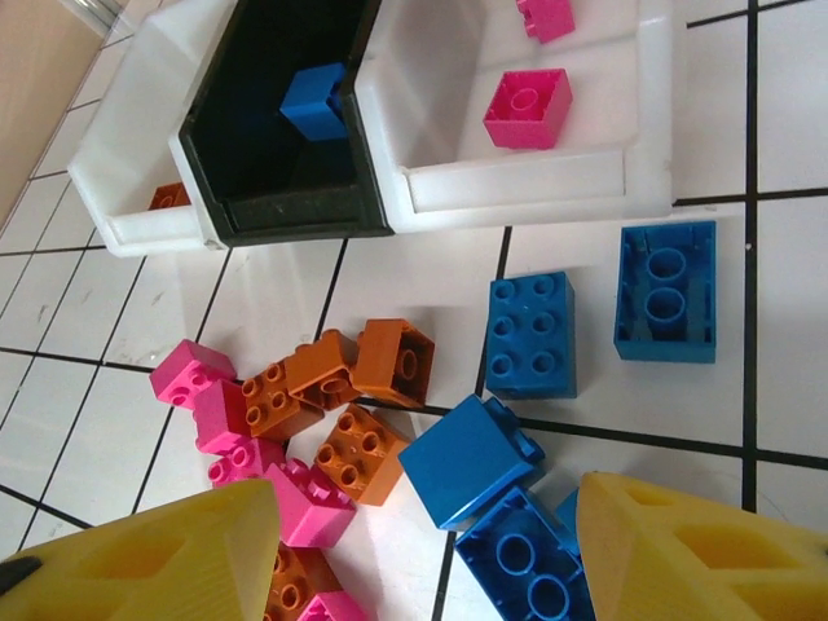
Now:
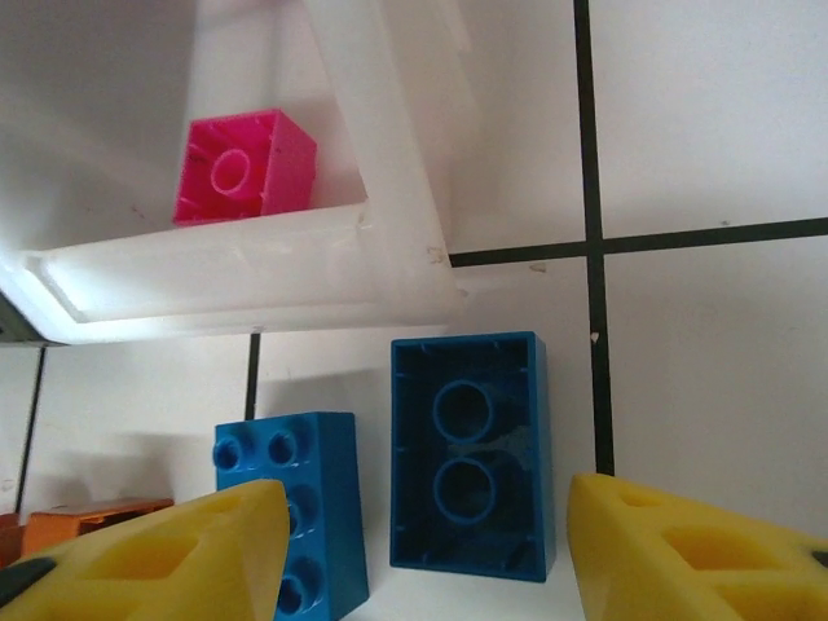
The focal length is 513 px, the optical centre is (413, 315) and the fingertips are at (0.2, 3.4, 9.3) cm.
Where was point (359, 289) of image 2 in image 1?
[614, 188]
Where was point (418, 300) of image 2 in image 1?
[651, 196]
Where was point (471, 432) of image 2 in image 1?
[670, 275]
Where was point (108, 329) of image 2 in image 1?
[431, 217]
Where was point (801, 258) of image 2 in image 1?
out of view
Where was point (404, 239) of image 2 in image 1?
[653, 155]
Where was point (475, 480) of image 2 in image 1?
[671, 301]
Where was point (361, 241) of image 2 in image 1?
[625, 157]
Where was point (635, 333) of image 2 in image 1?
[777, 244]
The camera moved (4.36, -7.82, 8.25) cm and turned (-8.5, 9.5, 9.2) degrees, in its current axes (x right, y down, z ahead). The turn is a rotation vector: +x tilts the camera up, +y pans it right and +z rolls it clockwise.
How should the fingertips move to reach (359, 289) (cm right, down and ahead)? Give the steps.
In image 1: (614, 188)
Lens distortion: small
Corrected for the turn = (614, 188) rotated by (8.5, -9.5, -9.2) degrees = (500, 87)
Parallax in y = 87 - 289 = -202 px
Pixels from centre = 87 - 315 = -228 px
Depth = (focal length * move down - pixels from centre * move ahead) / parallax = (513 * (-7.82) - (-228) * 8.25) / (-202) = (-4011.66 - (-1881)) / (-202) = -2130.66 / (-202) = 10.5 cm
Right of the camera = (x - centre x) * depth / focal length = (359 - 413) * 10.5 / 513 = -1.1 cm
Down from the camera = (y - centre y) * depth / focal length = (289 - 315) * 10.5 / 513 = -0.5 cm
From the fingertips = (right, down, depth) - fingertips = (-1.1, -0.5, 10.5) - (0.2, 3.4, 9.3) = (-1.3, -3.9, 1.2) cm
Would closing now pinch that exact spot? no
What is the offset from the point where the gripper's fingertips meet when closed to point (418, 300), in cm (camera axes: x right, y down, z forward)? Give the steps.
In image 1: (651, 196)
Lens distortion: small
Corrected for the turn = (651, 196) rotated by (8.5, -9.5, -9.2) degrees = (536, 92)
Parallax in y = 92 - 300 = -208 px
Pixels from centre = 92 - 315 = -223 px
Depth = (focal length * move down - pixels from centre * move ahead) / parallax = (513 * (-7.82) - (-223) * 8.25) / (-208) = (-4011.66 - (-1839.75)) / (-208) = -2171.91 / (-208) = 10.4 cm
Right of the camera = (x - centre x) * depth / focal length = (418 - 413) * 10.4 / 513 = 0.1 cm
Down from the camera = (y - centre y) * depth / focal length = (300 - 315) * 10.4 / 513 = -0.3 cm
From the fingertips = (right, down, depth) - fingertips = (0.1, -0.3, 10.4) - (0.2, 3.4, 9.3) = (-0.1, -3.7, 1.1) cm
Would closing now pinch that exact spot? no
